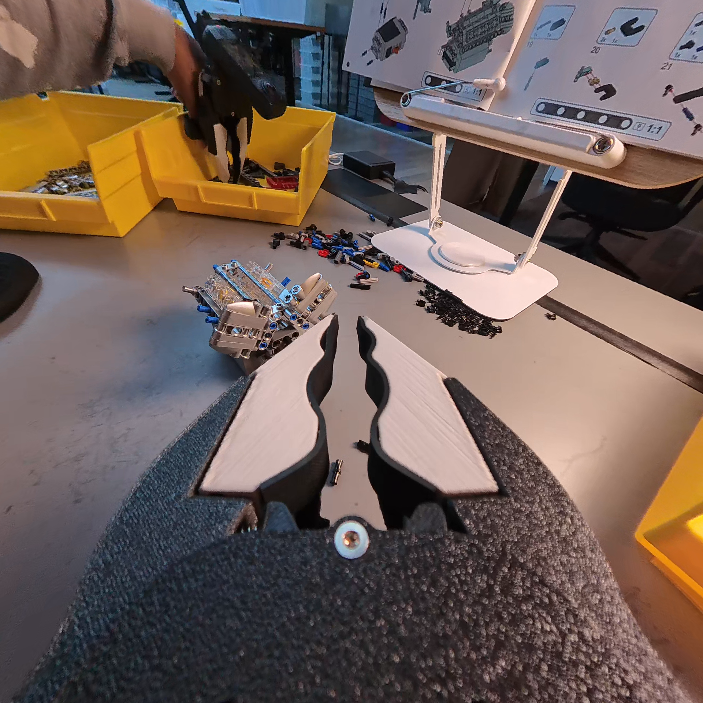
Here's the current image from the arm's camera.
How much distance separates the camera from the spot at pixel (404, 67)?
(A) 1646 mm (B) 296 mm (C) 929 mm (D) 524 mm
B

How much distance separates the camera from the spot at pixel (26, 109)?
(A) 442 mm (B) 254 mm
A

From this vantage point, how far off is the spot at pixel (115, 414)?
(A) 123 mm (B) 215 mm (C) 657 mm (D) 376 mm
B

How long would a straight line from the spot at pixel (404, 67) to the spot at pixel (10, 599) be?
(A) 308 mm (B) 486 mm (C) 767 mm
B

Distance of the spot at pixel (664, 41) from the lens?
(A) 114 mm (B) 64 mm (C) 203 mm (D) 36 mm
C

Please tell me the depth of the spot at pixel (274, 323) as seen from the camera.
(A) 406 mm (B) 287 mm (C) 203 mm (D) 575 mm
C

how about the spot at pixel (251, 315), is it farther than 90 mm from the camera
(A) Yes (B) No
A

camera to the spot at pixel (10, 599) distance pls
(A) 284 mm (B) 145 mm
B

